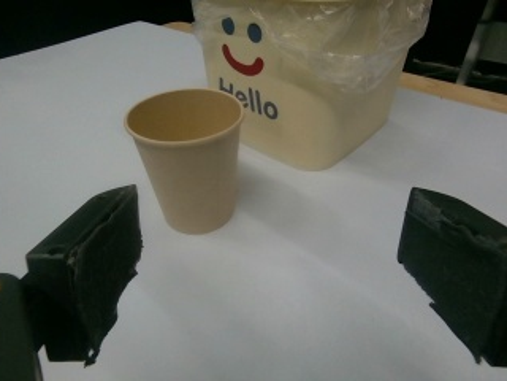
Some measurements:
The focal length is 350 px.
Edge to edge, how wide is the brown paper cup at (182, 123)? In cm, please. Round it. roughly 6 cm
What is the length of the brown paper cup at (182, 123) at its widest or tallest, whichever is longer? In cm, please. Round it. About 10 cm, I think.
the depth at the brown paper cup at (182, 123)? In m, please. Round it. I'd estimate 0.25 m.
